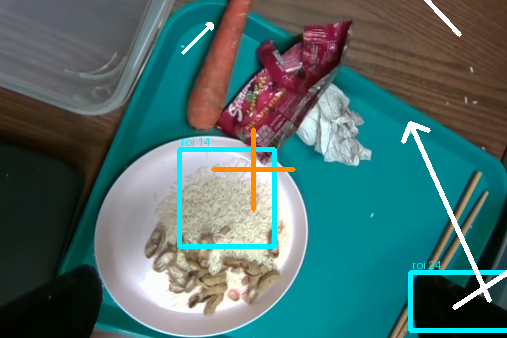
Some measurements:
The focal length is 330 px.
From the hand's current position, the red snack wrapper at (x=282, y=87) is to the right.
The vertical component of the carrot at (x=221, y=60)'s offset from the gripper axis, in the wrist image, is 35 millimeters up.
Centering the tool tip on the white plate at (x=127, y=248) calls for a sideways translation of 113 millimeters to the left.
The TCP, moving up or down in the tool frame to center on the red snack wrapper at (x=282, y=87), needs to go 11 millimeters up.
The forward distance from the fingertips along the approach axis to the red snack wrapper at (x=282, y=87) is 212 millimeters.
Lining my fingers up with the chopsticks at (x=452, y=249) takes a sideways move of 230 millimeters to the right.
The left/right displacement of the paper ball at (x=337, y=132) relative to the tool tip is 70 millimeters to the right.
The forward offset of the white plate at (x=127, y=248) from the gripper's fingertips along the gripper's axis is 153 millimeters.
